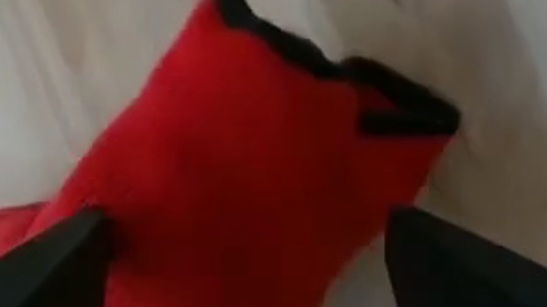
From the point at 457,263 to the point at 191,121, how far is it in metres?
0.050

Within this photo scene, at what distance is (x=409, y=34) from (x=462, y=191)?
0.134 feet

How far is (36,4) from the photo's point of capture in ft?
0.562

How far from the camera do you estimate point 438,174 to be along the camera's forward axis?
0.510ft

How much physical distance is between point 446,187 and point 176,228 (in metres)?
0.077

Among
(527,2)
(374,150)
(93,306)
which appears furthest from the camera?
(527,2)

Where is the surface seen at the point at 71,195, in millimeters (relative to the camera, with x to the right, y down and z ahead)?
(-38, 8, 109)

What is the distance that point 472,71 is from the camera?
0.494 ft

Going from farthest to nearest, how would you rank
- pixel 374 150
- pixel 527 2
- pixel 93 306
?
1. pixel 527 2
2. pixel 374 150
3. pixel 93 306

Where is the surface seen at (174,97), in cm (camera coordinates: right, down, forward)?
(-1.9, -1.0, 11.0)

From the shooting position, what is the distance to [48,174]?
0.582 ft

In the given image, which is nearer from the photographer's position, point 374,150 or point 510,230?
point 374,150

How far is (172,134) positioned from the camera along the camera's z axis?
0.108 metres

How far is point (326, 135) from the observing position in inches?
4.49

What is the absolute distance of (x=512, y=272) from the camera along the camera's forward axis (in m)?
0.082

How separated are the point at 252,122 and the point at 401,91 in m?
0.051

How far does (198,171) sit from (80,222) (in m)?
0.024

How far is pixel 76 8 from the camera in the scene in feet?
0.554

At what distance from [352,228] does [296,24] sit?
0.061 metres

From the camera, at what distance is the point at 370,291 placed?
16.2cm

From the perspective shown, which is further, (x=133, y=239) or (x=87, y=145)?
(x=87, y=145)

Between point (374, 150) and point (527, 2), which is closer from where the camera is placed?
point (374, 150)

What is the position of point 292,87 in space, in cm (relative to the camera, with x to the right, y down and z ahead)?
(0.3, -1.2, 11.0)
